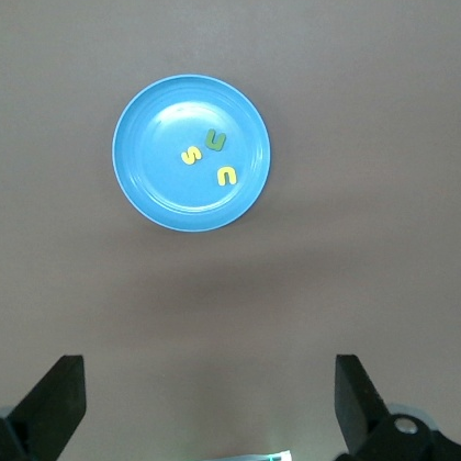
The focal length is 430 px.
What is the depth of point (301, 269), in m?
0.59
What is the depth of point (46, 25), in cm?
51.9
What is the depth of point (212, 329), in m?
0.61
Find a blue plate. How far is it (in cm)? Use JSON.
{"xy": [192, 138], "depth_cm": 54.7}
